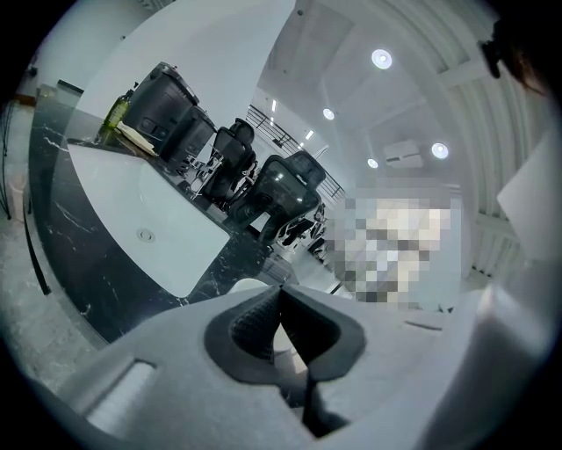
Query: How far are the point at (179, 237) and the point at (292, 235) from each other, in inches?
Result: 117.4 in
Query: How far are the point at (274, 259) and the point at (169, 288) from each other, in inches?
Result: 14.9 in
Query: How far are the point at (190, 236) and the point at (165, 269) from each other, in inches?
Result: 4.6 in
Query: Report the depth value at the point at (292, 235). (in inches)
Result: 124.0 in
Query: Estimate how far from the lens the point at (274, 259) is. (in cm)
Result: 48.1 cm
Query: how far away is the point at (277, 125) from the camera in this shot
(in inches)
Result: 211.8 in
